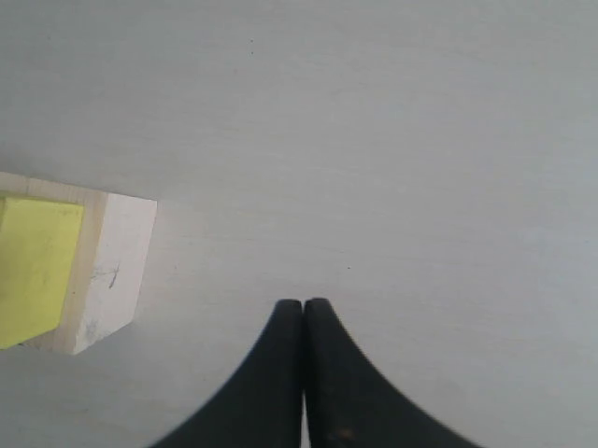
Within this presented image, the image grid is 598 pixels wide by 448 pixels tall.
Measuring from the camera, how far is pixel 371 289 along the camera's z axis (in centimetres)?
30.1

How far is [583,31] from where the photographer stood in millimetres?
306

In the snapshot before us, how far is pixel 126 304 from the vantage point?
28.5 cm

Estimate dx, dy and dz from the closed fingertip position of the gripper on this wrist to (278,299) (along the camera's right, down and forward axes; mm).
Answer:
(-13, 28, 182)

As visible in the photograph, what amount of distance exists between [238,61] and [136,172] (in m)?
0.100

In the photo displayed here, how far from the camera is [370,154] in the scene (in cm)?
30.5

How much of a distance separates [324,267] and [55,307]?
15.6 centimetres

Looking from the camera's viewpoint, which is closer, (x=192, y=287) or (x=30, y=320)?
(x=30, y=320)

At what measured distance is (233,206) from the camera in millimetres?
305

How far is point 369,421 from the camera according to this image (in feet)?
0.218

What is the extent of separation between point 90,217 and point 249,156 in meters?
0.112

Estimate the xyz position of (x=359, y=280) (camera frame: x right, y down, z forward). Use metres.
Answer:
(0.041, 0.049, 0.302)

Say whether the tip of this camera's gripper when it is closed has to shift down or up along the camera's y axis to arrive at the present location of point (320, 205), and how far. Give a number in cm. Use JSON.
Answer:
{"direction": "up", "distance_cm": 3.3}

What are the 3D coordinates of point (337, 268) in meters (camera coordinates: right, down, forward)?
(0.027, 0.042, 0.302)

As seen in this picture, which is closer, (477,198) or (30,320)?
(30,320)

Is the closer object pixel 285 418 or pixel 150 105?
pixel 285 418

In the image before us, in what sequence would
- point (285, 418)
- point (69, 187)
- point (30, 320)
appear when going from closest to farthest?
1. point (285, 418)
2. point (30, 320)
3. point (69, 187)

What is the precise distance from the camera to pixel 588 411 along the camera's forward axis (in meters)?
0.297

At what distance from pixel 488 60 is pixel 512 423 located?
0.773 ft

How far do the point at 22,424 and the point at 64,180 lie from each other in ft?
0.529

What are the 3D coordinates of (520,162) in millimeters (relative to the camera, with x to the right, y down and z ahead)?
(146, -28, 303)

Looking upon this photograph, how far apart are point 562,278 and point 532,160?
79mm

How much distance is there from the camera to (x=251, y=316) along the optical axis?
30.2cm

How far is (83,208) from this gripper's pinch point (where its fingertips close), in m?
0.153

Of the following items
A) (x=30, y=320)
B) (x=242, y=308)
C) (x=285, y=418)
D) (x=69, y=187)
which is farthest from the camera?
(x=242, y=308)

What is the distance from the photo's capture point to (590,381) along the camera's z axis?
0.297m

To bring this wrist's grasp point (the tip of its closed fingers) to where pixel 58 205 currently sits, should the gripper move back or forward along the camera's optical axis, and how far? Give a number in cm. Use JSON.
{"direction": "forward", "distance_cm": 8.2}
